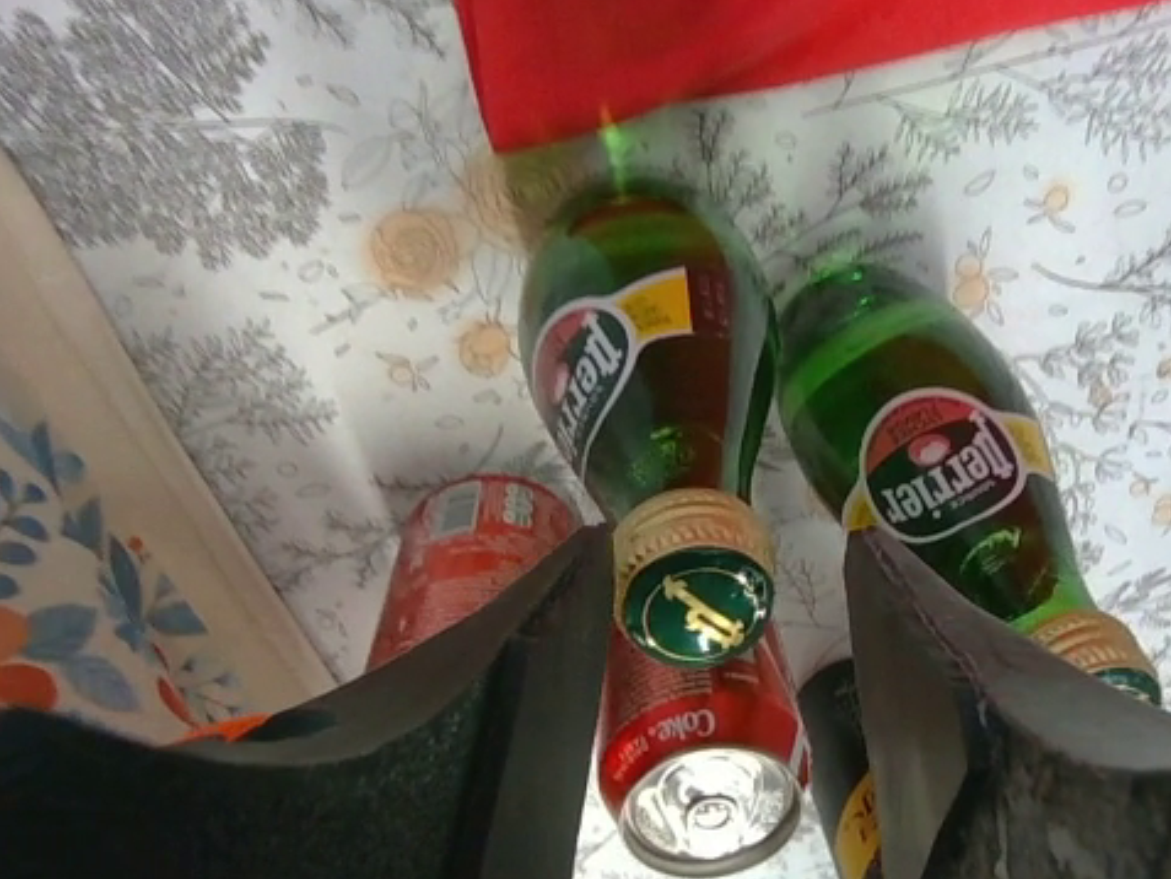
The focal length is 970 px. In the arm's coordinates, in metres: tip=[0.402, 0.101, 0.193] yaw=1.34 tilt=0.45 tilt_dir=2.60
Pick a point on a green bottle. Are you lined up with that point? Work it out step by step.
Green bottle: pixel (651, 362)
Going straight down, the gripper lands at: (719, 494)
Gap right in the image ≈ -0.008 m
Gap up in the image ≈ 0.004 m
Image right, in the arm's axes = (cos(yaw), sin(yaw)) = (cos(1.34), sin(1.34)) = (0.229, 0.973)
Image up, in the arm's axes = (-sin(yaw), cos(yaw)) = (-0.973, 0.229)
Move = gap right × image right + gap up × image up = -0.008 × (0.229, 0.973) + 0.004 × (-0.973, 0.229) = (-0.006, -0.007) m
Goal = tip + move = (0.402, 0.101) + (-0.006, -0.007) = (0.396, 0.094) m
Length of the move = √((-0.006)² + (-0.007)²) = 0.009 m
Lined up (within 0.02 m)? 0.009 < 0.02, so yes
